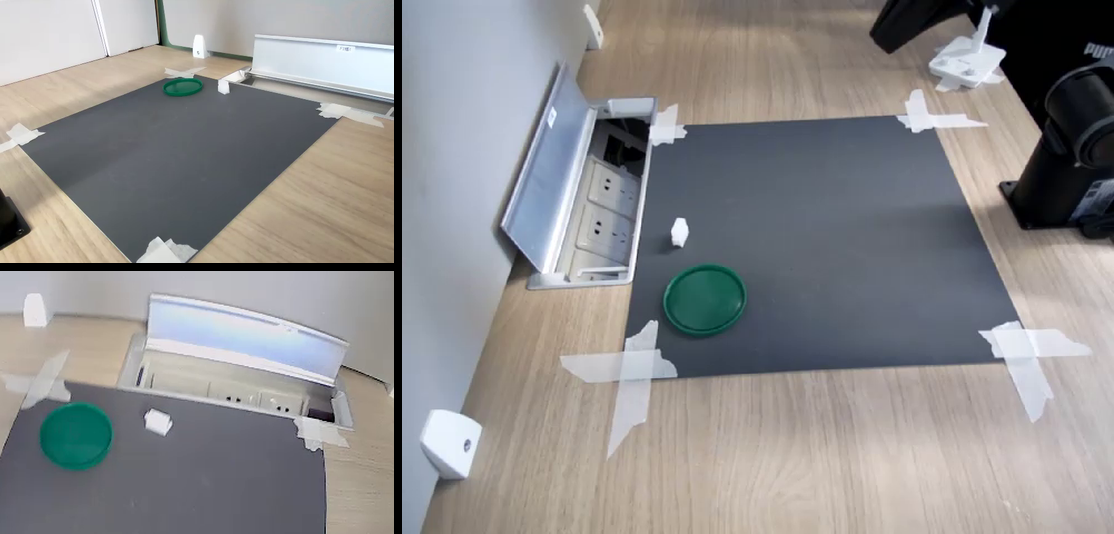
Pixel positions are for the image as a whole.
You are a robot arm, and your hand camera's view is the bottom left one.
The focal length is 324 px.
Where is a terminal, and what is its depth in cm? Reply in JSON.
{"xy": [158, 423], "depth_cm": 36.2}
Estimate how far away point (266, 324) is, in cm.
40.3
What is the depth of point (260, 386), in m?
0.480
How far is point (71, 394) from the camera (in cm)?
38.5
